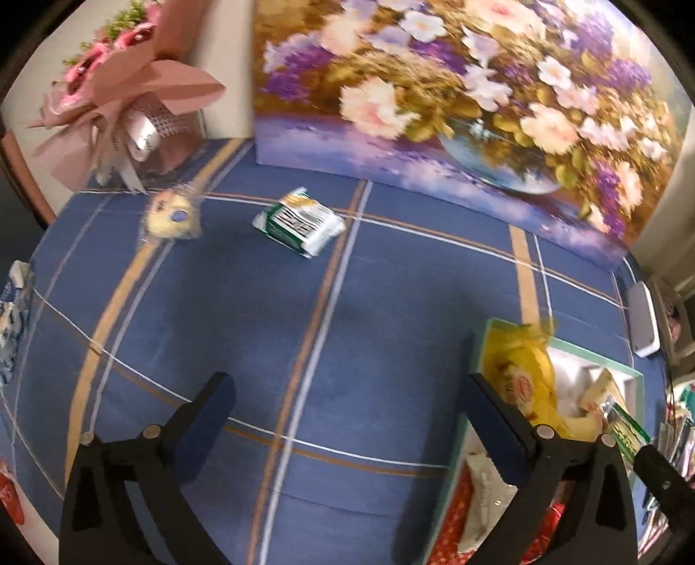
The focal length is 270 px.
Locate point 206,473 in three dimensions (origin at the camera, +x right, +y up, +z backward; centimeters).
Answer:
(-11.0, -13.8, -15.4)

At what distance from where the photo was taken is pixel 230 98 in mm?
308

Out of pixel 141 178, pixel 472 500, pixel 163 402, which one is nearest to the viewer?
pixel 472 500

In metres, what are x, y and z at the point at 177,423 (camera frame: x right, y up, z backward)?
(-0.054, -0.040, -0.065)

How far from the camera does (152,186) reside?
30.7cm

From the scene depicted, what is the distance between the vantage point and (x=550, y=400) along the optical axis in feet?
0.482

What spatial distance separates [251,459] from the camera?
16.5 centimetres

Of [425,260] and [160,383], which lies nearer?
[160,383]

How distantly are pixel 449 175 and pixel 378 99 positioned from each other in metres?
0.123

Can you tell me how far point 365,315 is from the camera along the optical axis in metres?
0.227

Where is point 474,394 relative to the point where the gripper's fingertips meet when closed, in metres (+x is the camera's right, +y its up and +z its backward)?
(0.052, -0.004, 0.037)

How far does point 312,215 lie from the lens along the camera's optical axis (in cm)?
24.5

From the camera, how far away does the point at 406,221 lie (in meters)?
0.284

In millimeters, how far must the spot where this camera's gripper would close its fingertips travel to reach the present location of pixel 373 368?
81

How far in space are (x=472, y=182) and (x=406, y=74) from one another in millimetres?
149

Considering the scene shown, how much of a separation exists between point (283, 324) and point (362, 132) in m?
0.230

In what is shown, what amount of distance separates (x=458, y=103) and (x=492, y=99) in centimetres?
4.0

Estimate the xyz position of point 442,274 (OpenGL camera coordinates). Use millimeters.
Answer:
(96, 23, -252)

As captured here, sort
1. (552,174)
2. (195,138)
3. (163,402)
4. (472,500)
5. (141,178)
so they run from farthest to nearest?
(195,138) → (141,178) → (552,174) → (163,402) → (472,500)

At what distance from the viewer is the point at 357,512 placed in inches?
5.93

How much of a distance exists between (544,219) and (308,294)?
31.8cm

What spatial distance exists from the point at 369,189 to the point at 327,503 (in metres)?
0.324

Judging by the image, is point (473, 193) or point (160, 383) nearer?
point (160, 383)

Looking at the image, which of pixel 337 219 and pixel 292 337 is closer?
pixel 292 337

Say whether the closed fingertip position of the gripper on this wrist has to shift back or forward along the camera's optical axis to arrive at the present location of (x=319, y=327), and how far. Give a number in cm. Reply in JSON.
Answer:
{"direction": "forward", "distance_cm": 8.9}

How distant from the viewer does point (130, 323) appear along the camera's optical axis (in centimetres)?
20.7

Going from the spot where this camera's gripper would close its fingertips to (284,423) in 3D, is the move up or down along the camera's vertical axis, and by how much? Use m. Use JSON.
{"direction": "down", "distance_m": 0.059}
